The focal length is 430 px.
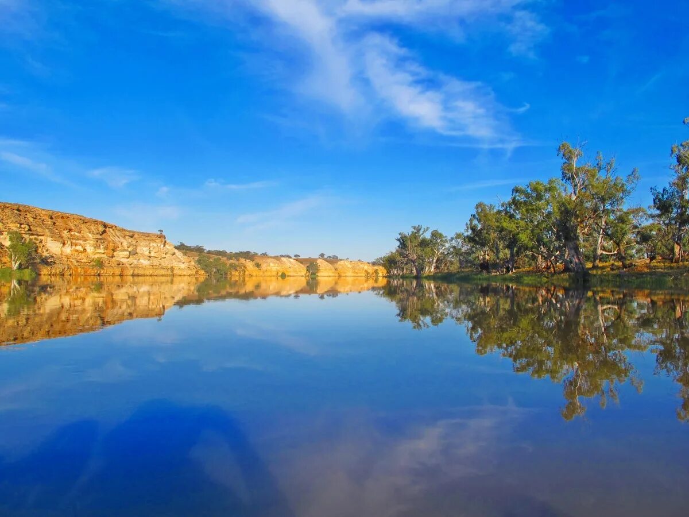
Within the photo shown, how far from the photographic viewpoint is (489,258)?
74.6 m

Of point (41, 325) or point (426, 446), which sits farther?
point (41, 325)

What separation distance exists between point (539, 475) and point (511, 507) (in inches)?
23.4

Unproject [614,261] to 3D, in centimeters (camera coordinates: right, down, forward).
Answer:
(3012, 29, 4803)

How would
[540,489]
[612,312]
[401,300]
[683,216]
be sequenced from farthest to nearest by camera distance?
[683,216] > [401,300] > [612,312] > [540,489]

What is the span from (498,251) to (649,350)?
5579 cm

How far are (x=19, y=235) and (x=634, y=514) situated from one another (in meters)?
70.4

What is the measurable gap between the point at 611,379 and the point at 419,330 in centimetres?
634

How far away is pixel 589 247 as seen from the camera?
5841 cm

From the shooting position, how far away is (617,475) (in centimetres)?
362

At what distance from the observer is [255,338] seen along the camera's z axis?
35.6ft

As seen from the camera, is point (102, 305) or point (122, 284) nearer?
point (102, 305)

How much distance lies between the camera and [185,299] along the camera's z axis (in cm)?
2367

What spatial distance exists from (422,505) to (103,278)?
65.2 meters

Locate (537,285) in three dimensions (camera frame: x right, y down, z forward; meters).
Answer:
(18.79, 2.60, 41.91)

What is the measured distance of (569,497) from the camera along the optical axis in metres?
3.32

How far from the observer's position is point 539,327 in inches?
478

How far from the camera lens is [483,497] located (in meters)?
3.32

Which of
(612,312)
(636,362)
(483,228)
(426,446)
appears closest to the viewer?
(426,446)

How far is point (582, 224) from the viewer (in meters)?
41.2

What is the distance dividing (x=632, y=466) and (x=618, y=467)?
136mm

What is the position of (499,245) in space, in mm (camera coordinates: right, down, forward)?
(23659, -1975, 65875)
